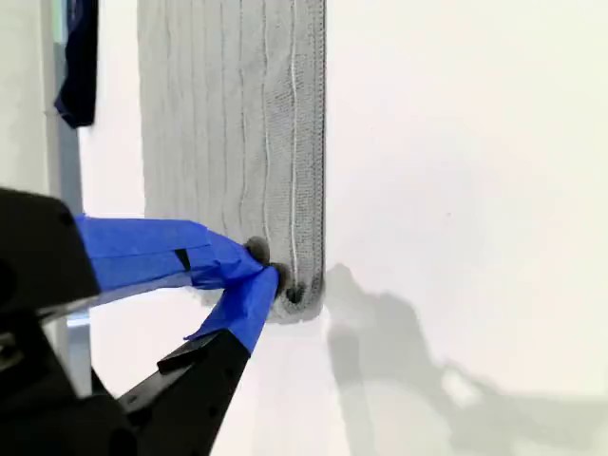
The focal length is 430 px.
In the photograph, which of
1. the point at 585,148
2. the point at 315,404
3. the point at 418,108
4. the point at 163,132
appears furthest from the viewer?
the point at 163,132

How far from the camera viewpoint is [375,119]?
5.56 inches

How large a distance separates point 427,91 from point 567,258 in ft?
0.193

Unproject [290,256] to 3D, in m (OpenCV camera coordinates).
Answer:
(-0.007, 0.012, 0.178)

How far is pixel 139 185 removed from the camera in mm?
361

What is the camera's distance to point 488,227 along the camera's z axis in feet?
0.368

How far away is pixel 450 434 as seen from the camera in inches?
4.85

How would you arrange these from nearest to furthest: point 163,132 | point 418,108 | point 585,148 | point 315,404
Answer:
point 585,148
point 418,108
point 315,404
point 163,132

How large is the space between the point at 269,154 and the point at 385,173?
0.065 meters

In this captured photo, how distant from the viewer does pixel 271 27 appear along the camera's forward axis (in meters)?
0.181

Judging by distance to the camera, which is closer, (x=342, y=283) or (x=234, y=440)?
(x=342, y=283)

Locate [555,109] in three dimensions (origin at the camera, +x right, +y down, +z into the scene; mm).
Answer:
(56, -26, 97)

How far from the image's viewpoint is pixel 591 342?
3.68 inches

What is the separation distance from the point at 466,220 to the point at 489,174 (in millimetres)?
14

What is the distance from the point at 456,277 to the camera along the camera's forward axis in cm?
12.1

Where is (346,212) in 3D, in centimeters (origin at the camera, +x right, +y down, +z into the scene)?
(1.4, -0.6, 15.5)

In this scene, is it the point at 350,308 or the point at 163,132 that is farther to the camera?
the point at 163,132

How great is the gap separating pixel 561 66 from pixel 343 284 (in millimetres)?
96

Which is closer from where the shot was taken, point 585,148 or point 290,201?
point 585,148

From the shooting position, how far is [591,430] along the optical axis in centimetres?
9.3

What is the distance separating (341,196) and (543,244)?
0.072 metres

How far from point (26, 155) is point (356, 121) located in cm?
72.0

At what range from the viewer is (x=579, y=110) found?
0.093 meters
